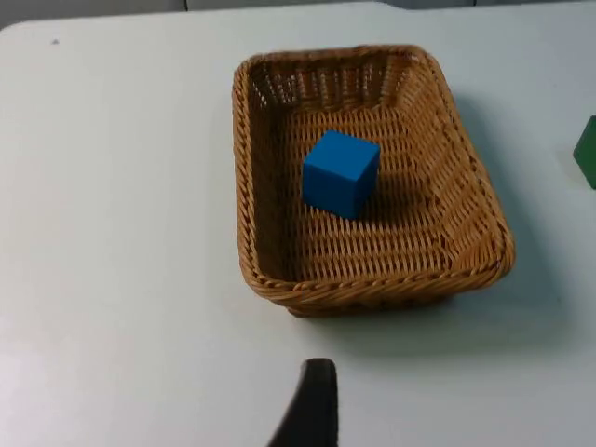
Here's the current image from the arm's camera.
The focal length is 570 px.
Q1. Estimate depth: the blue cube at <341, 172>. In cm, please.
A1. 47.2 cm

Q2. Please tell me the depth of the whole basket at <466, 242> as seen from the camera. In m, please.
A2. 0.461 m

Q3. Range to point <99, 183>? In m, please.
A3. 0.558 m

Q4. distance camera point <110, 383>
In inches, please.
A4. 16.8 in

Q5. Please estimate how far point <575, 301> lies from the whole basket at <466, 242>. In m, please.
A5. 0.100 m

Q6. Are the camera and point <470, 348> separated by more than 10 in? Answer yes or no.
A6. yes

